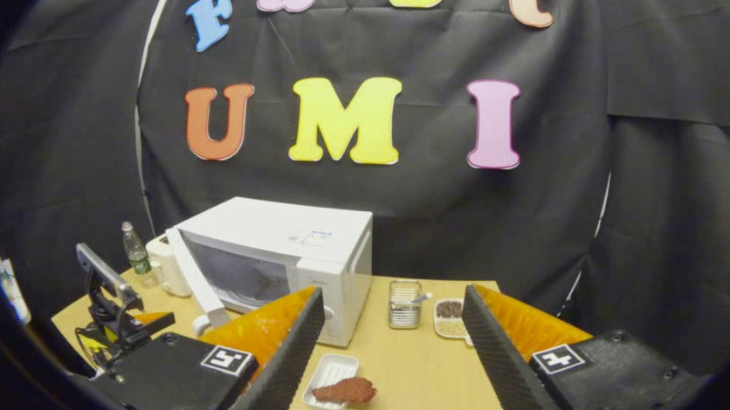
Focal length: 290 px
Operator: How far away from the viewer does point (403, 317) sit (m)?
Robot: About 0.63 m.
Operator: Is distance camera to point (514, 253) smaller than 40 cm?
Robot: Nope.
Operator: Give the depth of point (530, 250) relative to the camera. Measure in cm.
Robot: About 82 cm.
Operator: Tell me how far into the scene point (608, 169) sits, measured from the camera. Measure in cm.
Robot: About 66 cm.
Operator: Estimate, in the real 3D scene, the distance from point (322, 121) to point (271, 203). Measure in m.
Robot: About 0.35 m.
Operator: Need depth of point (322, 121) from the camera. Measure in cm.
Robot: About 87 cm.
